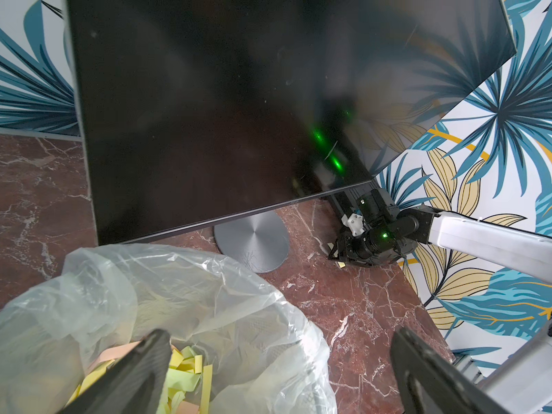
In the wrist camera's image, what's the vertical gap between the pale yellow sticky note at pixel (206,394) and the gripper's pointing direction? 24.3 cm down
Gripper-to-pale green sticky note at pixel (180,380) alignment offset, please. 13.2 cm left and 24.5 cm down
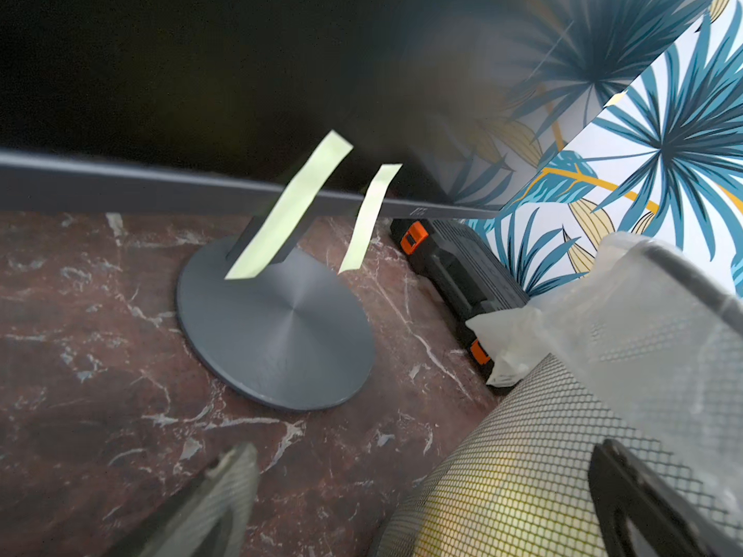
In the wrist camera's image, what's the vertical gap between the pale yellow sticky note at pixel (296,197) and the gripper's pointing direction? 4.0 cm up
